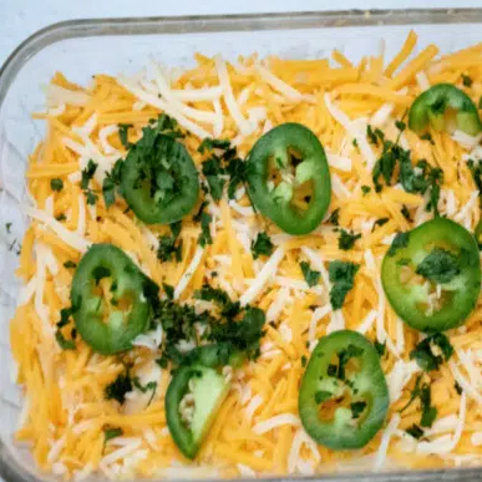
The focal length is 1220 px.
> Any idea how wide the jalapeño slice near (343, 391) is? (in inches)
1.0 inches
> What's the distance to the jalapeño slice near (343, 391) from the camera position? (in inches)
13.8 inches
